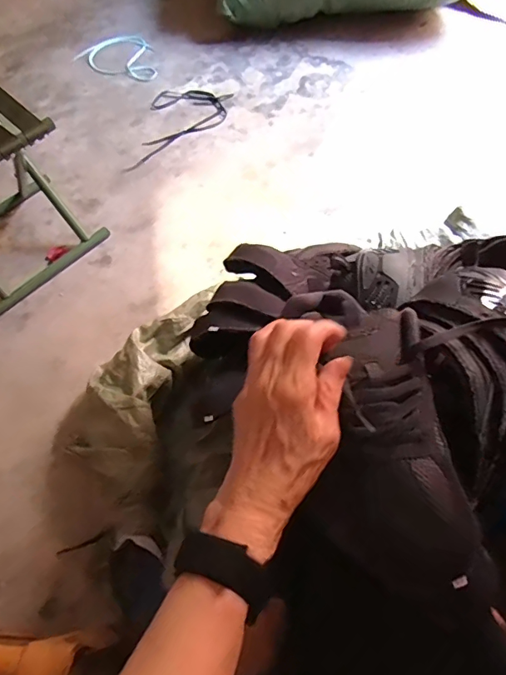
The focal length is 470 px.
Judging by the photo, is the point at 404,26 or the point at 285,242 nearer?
the point at 285,242

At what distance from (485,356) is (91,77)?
4.553 feet

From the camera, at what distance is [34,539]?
2.528 feet

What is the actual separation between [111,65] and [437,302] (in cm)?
134.2

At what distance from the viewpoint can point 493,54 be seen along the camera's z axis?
142.6 centimetres

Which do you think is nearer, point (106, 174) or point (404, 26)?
point (106, 174)

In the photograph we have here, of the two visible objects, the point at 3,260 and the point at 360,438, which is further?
the point at 3,260

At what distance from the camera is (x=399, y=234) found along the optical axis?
896 millimetres

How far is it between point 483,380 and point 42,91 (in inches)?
57.16

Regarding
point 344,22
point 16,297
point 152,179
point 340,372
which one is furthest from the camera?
point 344,22

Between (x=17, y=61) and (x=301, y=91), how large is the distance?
2.955 ft

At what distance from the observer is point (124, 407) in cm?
70.3

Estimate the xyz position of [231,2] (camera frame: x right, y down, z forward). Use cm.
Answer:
(-5.9, -93.3, 129.9)

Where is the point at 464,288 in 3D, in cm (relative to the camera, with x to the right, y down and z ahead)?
(19.1, -4.4, 42.1)

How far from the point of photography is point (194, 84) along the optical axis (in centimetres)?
130.0

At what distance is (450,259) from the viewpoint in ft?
1.731

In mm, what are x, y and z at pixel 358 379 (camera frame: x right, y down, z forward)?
(76, 31, 339)

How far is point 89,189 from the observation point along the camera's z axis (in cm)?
114.2

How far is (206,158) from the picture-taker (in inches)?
45.17

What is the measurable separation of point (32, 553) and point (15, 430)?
223mm

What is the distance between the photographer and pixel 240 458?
31.0 centimetres

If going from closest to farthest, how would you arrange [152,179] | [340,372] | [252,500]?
[252,500] → [340,372] → [152,179]

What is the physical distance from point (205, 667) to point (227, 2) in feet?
5.027
